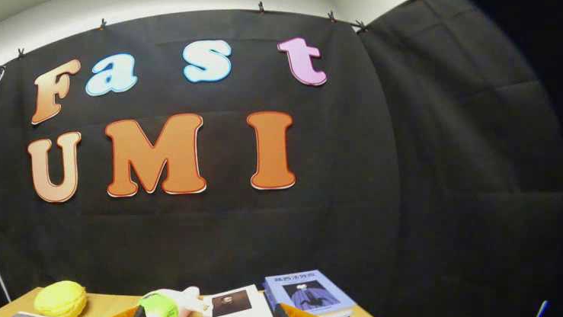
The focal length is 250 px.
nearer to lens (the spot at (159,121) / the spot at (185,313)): The spot at (185,313)
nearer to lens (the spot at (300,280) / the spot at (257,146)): The spot at (300,280)
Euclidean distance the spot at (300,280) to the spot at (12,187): 120.8cm
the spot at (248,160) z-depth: 84.8cm
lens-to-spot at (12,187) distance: 58.9cm
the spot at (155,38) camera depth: 87.2cm
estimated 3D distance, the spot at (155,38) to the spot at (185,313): 116.3cm
